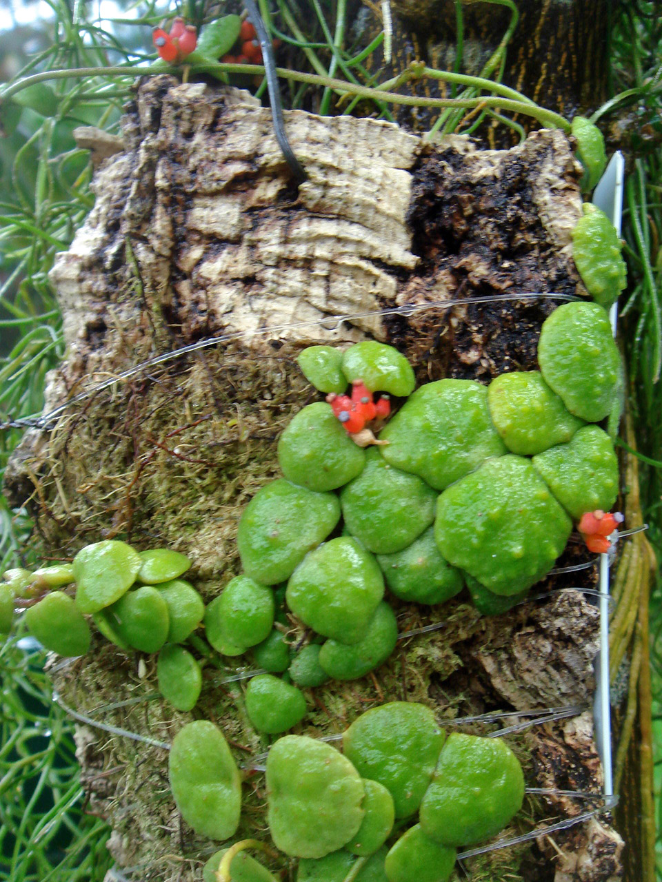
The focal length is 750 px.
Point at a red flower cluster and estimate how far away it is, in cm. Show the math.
Pixel: (358, 408)
Opposite edges: (332, 408), (390, 408)
Size in pixels = 390 - 332 = 58 px
Actual size ≈ 1.3 cm
Distance from the camera = focal length × actual size / size in pixels = 750 × 1.3 / 58 = 16.8 cm
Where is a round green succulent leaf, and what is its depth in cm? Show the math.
Pixel: (501, 525)
Opposite edges: (469, 475), (536, 581)
Size in pixels = √((536 - 469)² + (581 - 475)²) = 125 px
Actual size ≈ 2.7 cm
Distance from the camera = focal length × actual size / size in pixels = 750 × 2.7 / 125 = 16.2 cm
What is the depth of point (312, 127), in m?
0.193
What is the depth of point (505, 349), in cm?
18.1
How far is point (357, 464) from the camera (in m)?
0.169
